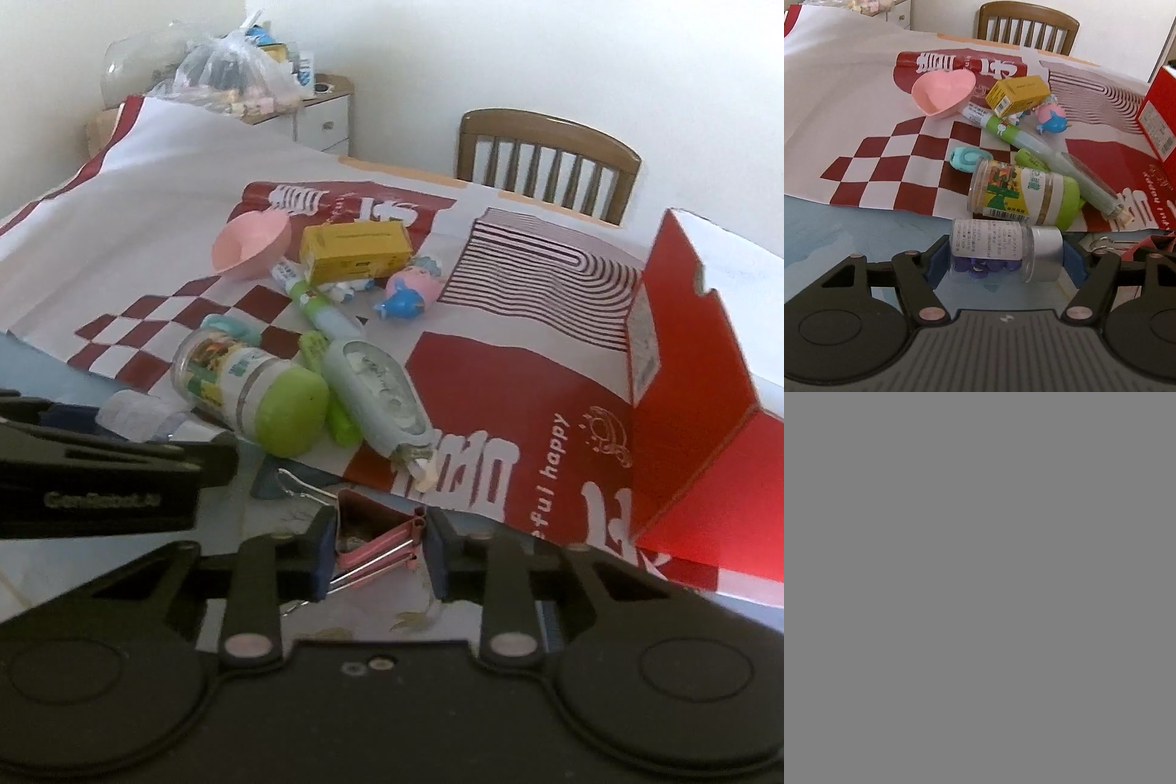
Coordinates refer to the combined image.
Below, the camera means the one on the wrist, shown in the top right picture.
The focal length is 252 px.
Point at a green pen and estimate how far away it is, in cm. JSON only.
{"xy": [1009, 130], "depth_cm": 25.8}
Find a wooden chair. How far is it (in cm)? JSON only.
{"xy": [1028, 13], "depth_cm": 91.9}
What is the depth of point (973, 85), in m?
0.252
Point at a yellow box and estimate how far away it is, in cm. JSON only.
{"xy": [1017, 93], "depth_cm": 24.9}
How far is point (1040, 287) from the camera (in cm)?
17.2
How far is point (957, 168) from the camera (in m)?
0.209
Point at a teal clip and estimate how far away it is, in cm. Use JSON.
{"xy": [967, 159], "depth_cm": 20.9}
